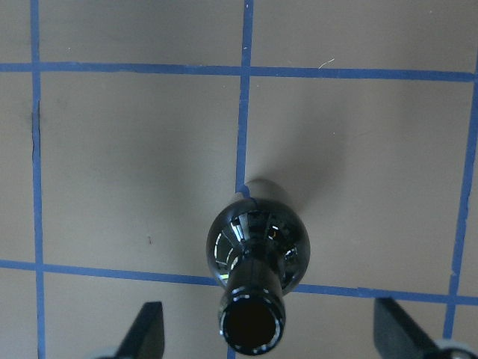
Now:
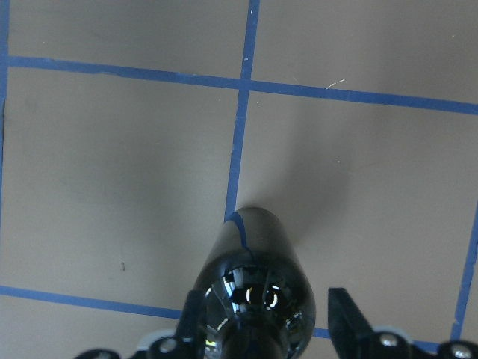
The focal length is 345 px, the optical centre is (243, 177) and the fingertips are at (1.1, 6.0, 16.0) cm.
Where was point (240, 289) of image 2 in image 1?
[245, 228]
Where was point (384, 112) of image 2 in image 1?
[372, 85]
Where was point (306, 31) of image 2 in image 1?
[296, 18]
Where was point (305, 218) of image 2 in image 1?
[307, 186]
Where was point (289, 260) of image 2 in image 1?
[287, 207]
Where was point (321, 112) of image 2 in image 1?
[315, 90]
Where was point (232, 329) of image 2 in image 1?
[238, 257]
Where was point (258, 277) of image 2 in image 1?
[260, 220]
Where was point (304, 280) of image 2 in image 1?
[300, 224]
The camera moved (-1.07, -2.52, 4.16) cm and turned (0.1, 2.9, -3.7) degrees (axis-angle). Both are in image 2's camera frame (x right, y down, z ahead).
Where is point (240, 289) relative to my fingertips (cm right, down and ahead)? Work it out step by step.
Match in image 1: (245, 228)
Lens distortion: small
Without the rotation = (245, 228) rotated by (-0.1, -2.9, 3.7) degrees = (224, 228)
Disparity in y = 228 - 289 = -61 px
Pixels from centre = 228 - 177 = 51 px
Depth = (focal length · move down - pixels from centre · move ahead) / disparity = (345 · (-2.52) - 51 · 4.16) / (-61) = (-869.4 - 212.16) / (-61) = -1081.56 / (-61) = 17.7 cm
Right of the camera = (x - centre x) · depth / focal length = (240 - 243) · 17.7 / 345 = -0.2 cm
Down from the camera = (y - centre y) · depth / focal length = (289 - 177) · 17.7 / 345 = 5.7 cm
From the fingertips = (right, down, depth) - fingertips = (-0.2, 5.7, 17.7) - (1.1, 6.0, 16.0) = (-1.3, -0.3, 1.7) cm
Between the fingers? no
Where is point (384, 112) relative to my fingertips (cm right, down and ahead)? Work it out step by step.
Match in image 1: (372, 85)
Lens distortion: small
Without the rotation = (372, 85) rotated by (-0.1, -2.9, 3.7) degrees = (358, 95)
Disparity in x = 358 - 384 = -26 px
Pixels from centre = 358 - 243 = 115 px
Depth = (focal length · move right - pixels from centre · move ahead) / disparity = (345 · (-1.07) - 115 · 4.16) / (-26) = (-369.15 - 478.4) / (-26) = -847.55 / (-26) = 32.6 cm
Right of the camera = (x - centre x) · depth / focal length = (384 - 243) · 32.6 / 345 = 13.3 cm
Down from the camera = (y - centre y) · depth / focal length = (112 - 177) · 32.6 / 345 = -6.1 cm
From the fingertips = (right, down, depth) - fingertips = (13.3, -6.1, 32.6) - (1.1, 6.0, 16.0) = (12.2, -12.1, 16.6) cm
Between the fingers? no
